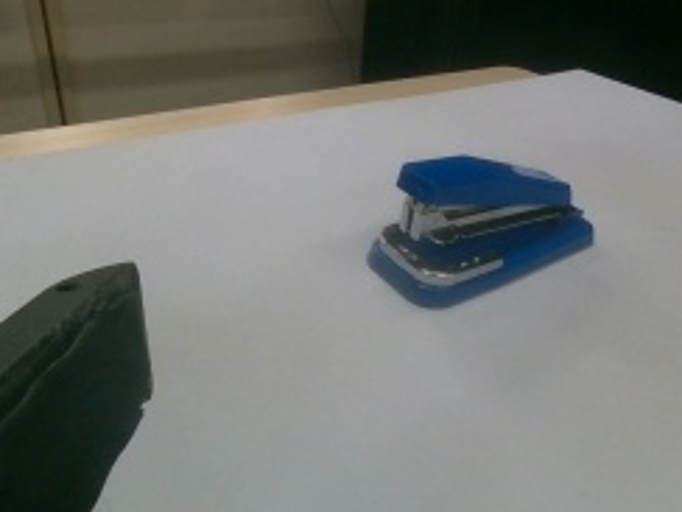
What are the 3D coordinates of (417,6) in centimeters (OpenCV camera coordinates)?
(18.7, -60.4, 145.2)

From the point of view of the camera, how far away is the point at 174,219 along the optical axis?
34.7 cm

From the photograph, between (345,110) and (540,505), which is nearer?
(540,505)

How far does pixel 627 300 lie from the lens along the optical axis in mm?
306

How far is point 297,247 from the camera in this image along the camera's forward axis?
1.085ft

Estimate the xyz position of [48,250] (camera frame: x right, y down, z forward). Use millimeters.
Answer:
(-148, -3, 313)

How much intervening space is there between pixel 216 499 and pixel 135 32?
1484mm

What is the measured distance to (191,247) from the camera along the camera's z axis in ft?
1.062

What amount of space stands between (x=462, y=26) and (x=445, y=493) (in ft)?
4.234

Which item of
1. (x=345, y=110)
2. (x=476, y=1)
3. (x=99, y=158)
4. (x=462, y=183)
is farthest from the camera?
(x=476, y=1)

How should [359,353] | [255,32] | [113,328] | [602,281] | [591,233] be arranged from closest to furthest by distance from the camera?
[113,328] → [359,353] → [602,281] → [591,233] → [255,32]

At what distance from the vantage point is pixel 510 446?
0.222 metres

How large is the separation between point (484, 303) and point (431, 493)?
0.384 ft

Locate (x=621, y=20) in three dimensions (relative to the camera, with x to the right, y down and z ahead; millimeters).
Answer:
(474, -397, 992)

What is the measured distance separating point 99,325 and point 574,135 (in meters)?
0.507

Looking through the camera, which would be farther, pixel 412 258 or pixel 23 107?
pixel 23 107

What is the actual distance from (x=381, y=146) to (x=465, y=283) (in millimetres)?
193

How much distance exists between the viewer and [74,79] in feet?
4.705

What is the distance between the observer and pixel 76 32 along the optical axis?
1.390m

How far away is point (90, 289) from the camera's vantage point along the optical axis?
0.260 feet

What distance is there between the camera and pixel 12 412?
62 mm

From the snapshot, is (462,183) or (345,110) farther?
(345,110)

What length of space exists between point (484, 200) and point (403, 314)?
0.070 meters
